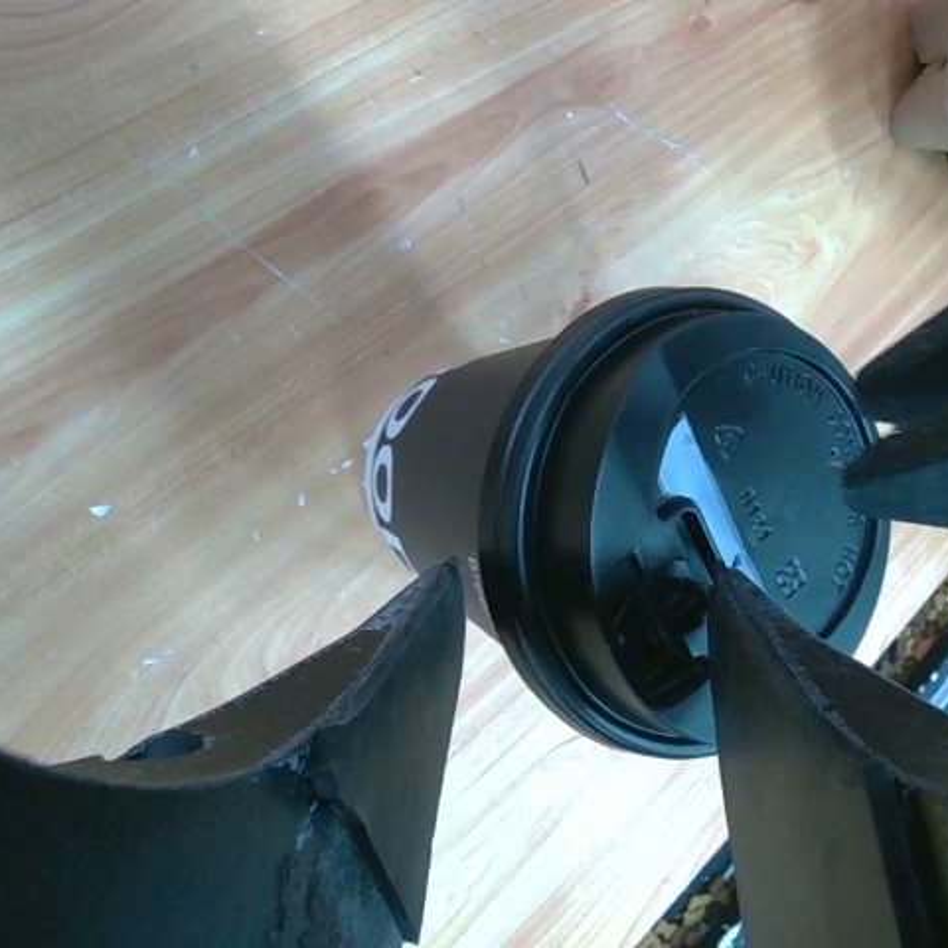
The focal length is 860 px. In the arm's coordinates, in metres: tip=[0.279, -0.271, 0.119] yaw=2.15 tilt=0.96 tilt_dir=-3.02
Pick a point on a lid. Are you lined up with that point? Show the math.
Lid: pixel (771, 445)
Where the gripper would land if lowered vertically: (586, 582)
Error right in the picture ≈ 0.037 m
Error up in the picture ≈ 0.024 m
Picture right, in the arm's axes = (cos(yaw), sin(yaw)) = (cos(2.15), sin(2.15)) = (-0.547, 0.837)
Picture up, in the arm's axes = (-sin(yaw), cos(yaw)) = (-0.837, -0.547)
Move = error right × picture right + error up × picture up = 0.037 × (-0.547, 0.837) + 0.024 × (-0.837, -0.547) = (-0.040, 0.018) m
Goal = tip + move = (0.279, -0.271) + (-0.040, 0.018) = (0.239, -0.253) m
Distance to move = √((-0.040)² + 0.018²) = 0.044 m
Lined up (within 0.02 m)? 0.044 ≥ 0.02, so no
